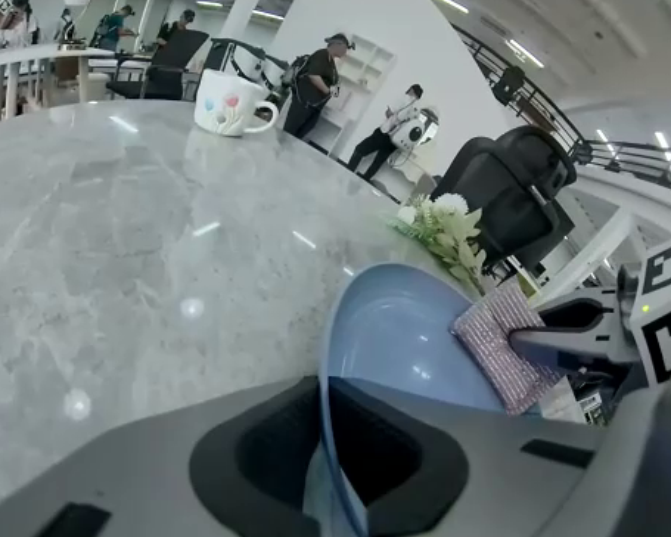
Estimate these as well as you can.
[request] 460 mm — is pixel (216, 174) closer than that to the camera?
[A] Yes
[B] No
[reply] A
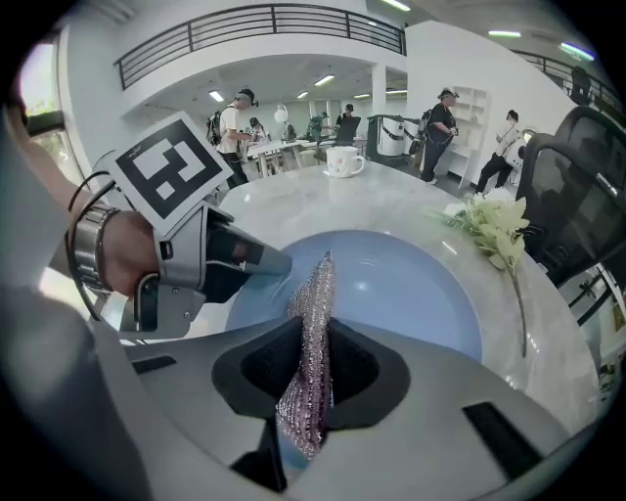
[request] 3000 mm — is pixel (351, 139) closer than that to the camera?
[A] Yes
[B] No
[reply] A
